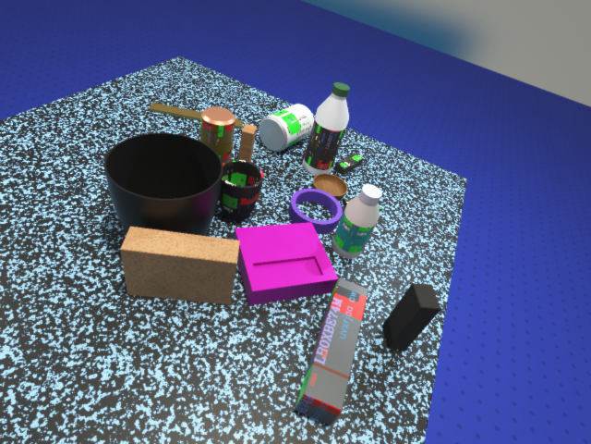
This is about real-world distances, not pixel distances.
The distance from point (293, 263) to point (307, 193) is 18cm.
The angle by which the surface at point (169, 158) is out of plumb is 5°.
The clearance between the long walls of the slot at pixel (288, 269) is 3cm.
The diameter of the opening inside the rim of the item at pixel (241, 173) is 6cm.
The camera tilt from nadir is 48°.
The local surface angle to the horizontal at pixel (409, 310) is 90°.
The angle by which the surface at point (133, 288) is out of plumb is 0°.
